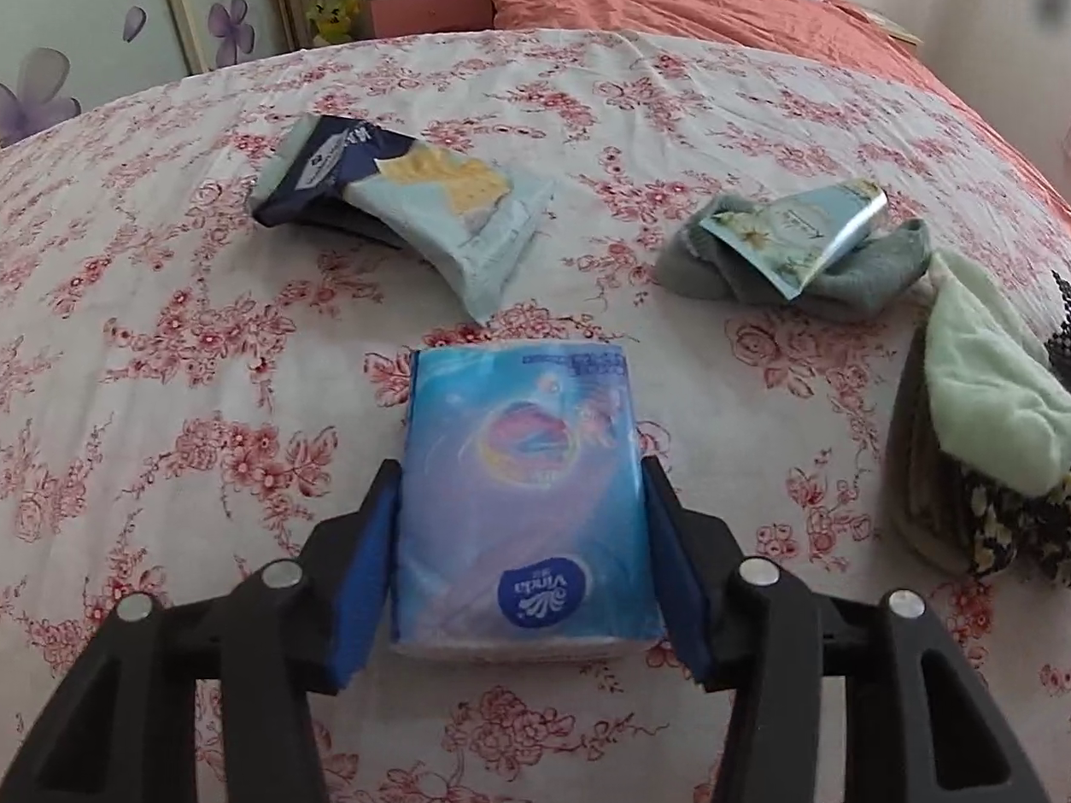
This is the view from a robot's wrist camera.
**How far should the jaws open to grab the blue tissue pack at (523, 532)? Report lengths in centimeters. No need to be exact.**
I'd say 5cm.

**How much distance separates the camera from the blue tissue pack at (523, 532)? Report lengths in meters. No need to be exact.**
Approximately 0.10m.

